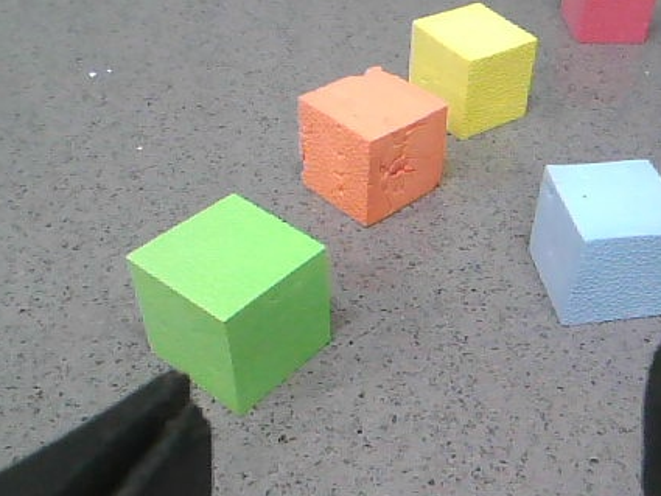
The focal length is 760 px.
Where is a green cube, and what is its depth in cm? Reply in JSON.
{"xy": [230, 282], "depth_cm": 31.7}
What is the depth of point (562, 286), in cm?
39.2
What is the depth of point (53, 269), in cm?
40.1
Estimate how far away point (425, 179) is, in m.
0.461
